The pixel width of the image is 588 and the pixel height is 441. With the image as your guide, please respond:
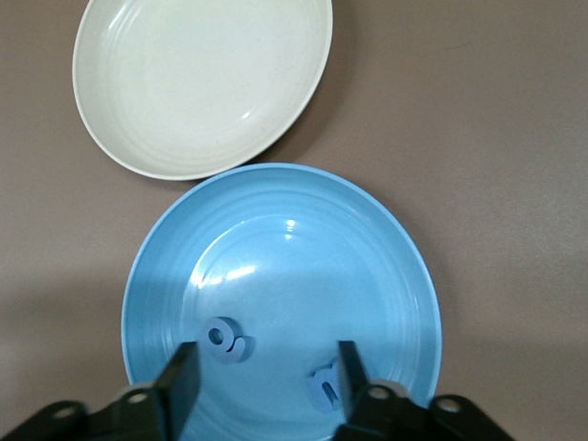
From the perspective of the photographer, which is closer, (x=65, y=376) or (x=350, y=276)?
(x=350, y=276)

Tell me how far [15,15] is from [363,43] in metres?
0.318

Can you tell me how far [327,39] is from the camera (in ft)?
0.747

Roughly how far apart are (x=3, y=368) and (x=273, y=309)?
0.235 meters

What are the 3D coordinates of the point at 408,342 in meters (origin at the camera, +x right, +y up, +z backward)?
(0.065, -0.069, -0.209)

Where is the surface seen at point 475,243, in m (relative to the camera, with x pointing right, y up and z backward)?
(0.107, -0.014, -0.218)

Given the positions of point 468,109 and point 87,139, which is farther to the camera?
point 87,139

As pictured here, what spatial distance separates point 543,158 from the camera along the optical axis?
0.214m

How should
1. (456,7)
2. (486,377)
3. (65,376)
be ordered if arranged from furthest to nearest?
(65,376) → (456,7) → (486,377)

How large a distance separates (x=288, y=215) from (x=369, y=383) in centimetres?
13.5

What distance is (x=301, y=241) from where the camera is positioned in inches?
9.36

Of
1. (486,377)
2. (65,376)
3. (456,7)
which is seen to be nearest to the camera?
(486,377)

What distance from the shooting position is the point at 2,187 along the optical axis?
31.4 centimetres

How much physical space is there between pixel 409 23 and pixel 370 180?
108 mm

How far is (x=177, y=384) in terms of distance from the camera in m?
0.127

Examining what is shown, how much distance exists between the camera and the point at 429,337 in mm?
200

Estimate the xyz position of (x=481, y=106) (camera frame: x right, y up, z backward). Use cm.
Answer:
(11.4, 7.0, -22.5)

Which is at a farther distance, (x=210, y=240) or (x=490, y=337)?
(x=210, y=240)

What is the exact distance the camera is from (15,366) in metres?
0.290

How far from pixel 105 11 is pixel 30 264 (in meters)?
0.210

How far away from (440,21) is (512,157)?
0.099m

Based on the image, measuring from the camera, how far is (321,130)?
0.248 meters

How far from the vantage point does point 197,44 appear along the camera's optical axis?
277 millimetres
